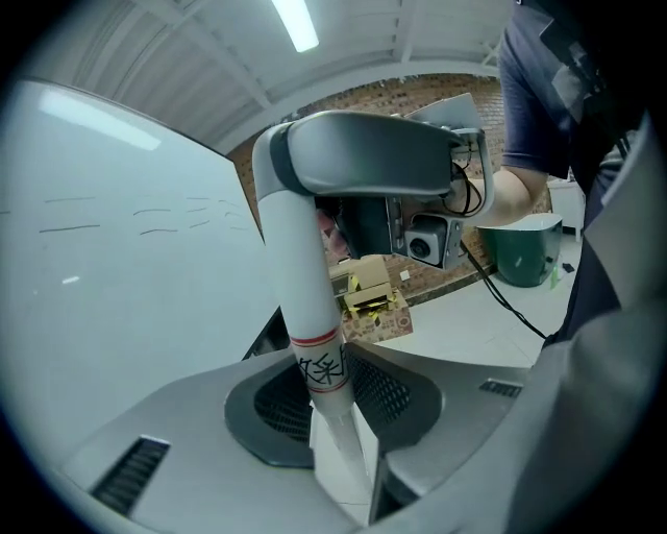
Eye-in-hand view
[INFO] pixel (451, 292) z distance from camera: 1.44 m
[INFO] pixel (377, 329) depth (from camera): 1.26 m
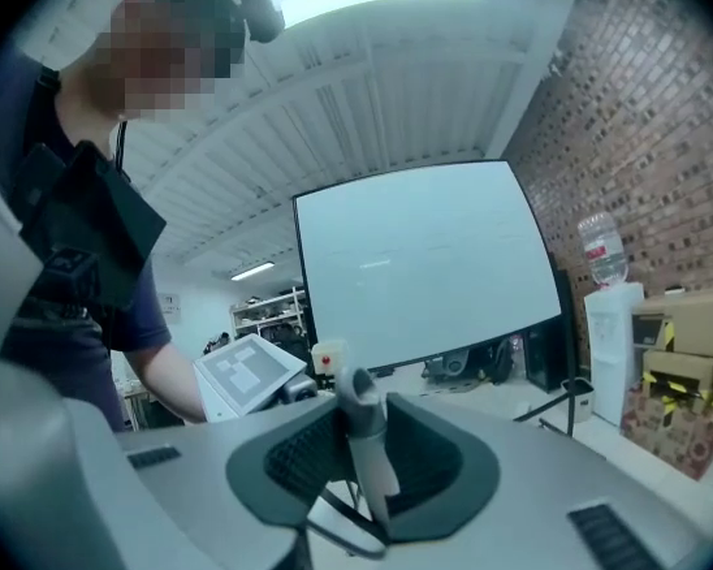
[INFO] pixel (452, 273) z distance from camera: 0.75 m
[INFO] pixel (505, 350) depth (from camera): 1.65 m
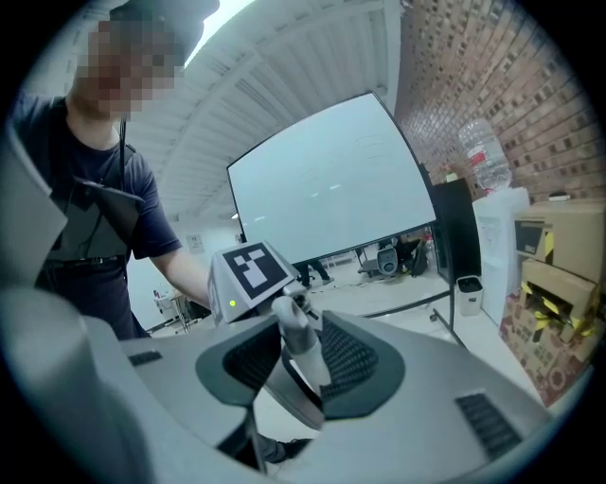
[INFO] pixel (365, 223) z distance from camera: 0.70 m
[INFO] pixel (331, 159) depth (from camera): 0.72 m
